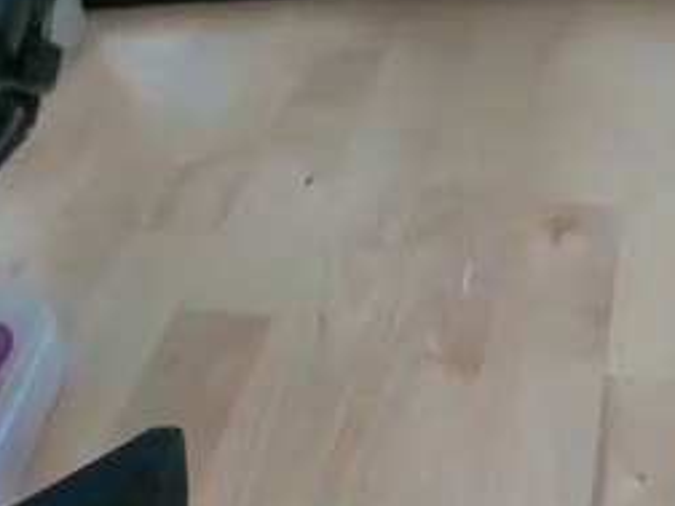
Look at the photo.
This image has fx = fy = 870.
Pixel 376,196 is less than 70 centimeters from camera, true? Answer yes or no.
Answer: Yes.
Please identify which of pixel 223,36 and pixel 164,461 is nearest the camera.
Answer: pixel 164,461
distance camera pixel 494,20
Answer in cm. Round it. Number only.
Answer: 53
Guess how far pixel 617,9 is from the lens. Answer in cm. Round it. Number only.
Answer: 51
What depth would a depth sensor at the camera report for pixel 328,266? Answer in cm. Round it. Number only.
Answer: 40
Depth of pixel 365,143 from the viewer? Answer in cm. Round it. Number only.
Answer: 46
